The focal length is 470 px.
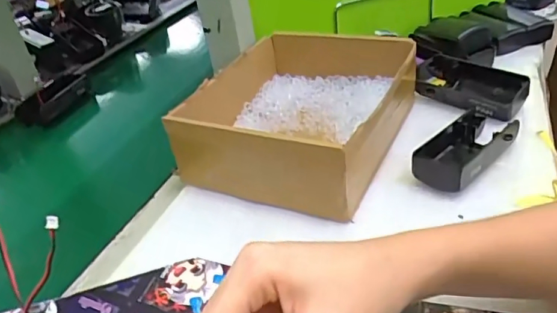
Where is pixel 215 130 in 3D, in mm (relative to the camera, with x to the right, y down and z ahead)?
(-50, -21, 380)

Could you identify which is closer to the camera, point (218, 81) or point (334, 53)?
point (218, 81)

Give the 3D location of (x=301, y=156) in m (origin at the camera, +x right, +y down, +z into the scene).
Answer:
(0.017, 0.000, 0.352)

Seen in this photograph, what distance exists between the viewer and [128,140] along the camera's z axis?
77.8 centimetres

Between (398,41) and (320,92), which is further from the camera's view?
(320,92)

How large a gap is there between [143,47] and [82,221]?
34.8 centimetres

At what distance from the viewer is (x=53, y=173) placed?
73.5 cm

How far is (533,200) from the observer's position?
36.4cm

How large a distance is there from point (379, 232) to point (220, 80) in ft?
0.708

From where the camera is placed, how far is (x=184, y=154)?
41.6 centimetres

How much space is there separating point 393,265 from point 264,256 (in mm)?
59

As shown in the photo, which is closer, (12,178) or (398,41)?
(398,41)

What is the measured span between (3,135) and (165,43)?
0.380m

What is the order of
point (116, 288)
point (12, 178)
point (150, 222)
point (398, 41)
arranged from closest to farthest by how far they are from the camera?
point (116, 288)
point (150, 222)
point (398, 41)
point (12, 178)

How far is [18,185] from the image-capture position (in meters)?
0.702

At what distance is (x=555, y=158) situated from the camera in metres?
0.415

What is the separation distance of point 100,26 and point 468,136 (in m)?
0.648

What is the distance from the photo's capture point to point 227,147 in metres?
0.384

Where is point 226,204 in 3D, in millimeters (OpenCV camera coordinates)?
(-45, 42, 413)

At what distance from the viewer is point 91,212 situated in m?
0.773

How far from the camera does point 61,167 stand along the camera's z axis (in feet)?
2.434

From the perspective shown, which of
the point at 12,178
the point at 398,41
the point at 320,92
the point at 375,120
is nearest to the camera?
the point at 375,120

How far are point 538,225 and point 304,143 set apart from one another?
0.158 metres
